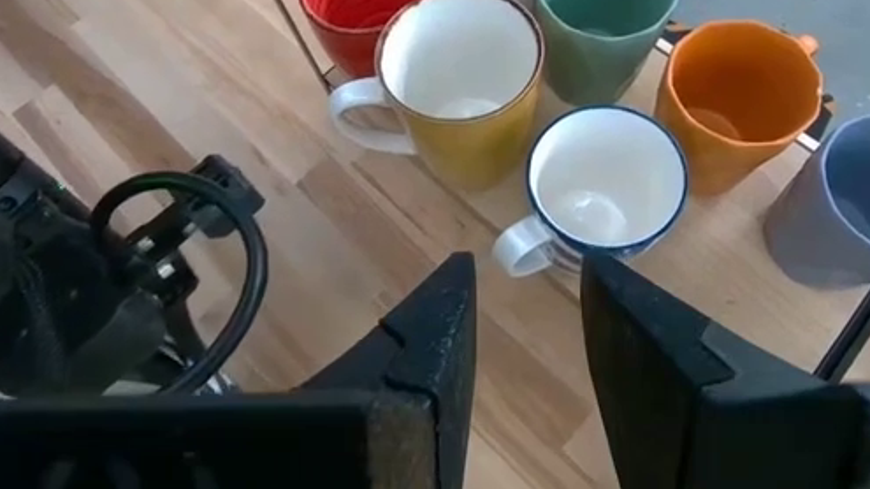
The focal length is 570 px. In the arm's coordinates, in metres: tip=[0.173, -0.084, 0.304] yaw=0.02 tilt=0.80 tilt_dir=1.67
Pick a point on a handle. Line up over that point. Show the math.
Handle: at (524, 240)
Spot straight below the gripper: (529, 398)
Offset right in the image: about -0.001 m
Offset up in the image: about 0.068 m
Image right, in the arm's axes = (cos(yaw), sin(yaw)) = (cos(0.02), sin(0.02)) = (1.000, 0.020)
Image up, in the arm's axes = (-sin(yaw), cos(yaw)) = (-0.020, 1.000)
Move = offset right * image right + offset up * image up = -0.001 * (1.000, 0.020) + 0.068 * (-0.020, 1.000) = (-0.002, 0.068) m
New position = tip + move = (0.173, -0.084) + (-0.002, 0.068) = (0.171, -0.016) m
Length of the move = sqrt((-0.002)^2 + 0.068^2) = 0.068 m
Lined up already (within 0.02 m)? 0.068 >= 0.02, so no
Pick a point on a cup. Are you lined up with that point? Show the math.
Cup: at (742, 80)
Spot straight below the gripper: (529, 398)
Offset right in the image: about 0.146 m
Offset up in the image: about 0.189 m
Image right, in the arm's axes = (cos(yaw), sin(yaw)) = (cos(0.02), sin(0.02)) = (1.000, 0.020)
Image up, in the arm's axes = (-sin(yaw), cos(yaw)) = (-0.020, 1.000)
Move = offset right * image right + offset up * image up = 0.146 * (1.000, 0.020) + 0.189 * (-0.020, 1.000) = (0.142, 0.192) m
New position = tip + move = (0.173, -0.084) + (0.142, 0.192) = (0.315, 0.108) m
Length of the move = sqrt(0.142^2 + 0.192^2) = 0.239 m
Lined up (within 0.02 m)? 0.239 >= 0.02, so no
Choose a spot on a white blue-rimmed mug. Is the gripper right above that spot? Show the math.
White blue-rimmed mug: at (605, 167)
Spot straight below the gripper: (529, 398)
Offset right in the image: about 0.051 m
Offset up in the image: about 0.128 m
Image right, in the arm's axes = (cos(yaw), sin(yaw)) = (cos(0.02), sin(0.02)) = (1.000, 0.020)
Image up, in the arm's axes = (-sin(yaw), cos(yaw)) = (-0.020, 1.000)
Move = offset right * image right + offset up * image up = 0.051 * (1.000, 0.020) + 0.128 * (-0.020, 1.000) = (0.048, 0.129) m
New position = tip + move = (0.173, -0.084) + (0.048, 0.129) = (0.221, 0.045) m
Length of the move = sqrt(0.048^2 + 0.129^2) = 0.138 m
Lined up (within 0.02 m)? 0.138 >= 0.02, so no
